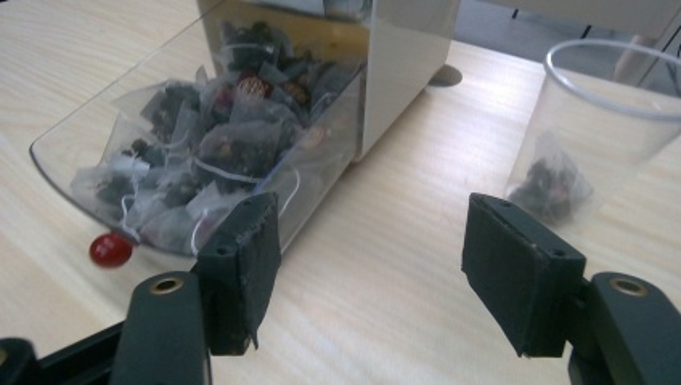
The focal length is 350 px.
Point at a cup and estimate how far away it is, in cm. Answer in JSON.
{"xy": [606, 114], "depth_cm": 14.5}
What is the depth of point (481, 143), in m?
0.27
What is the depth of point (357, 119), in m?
0.20
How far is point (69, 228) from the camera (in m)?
0.21
